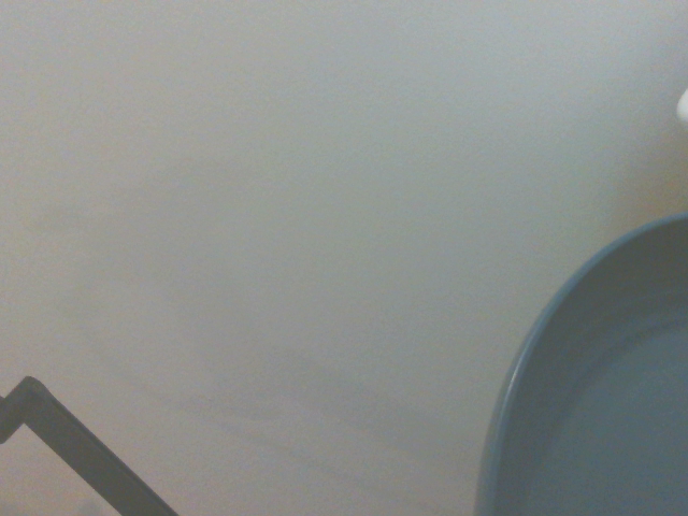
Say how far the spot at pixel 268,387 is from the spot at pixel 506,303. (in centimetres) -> 27 cm
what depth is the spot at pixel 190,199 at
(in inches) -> 24 in
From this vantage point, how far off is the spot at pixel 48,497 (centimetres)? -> 65 cm
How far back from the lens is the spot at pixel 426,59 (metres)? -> 0.64 m
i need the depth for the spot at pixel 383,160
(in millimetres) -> 649 mm
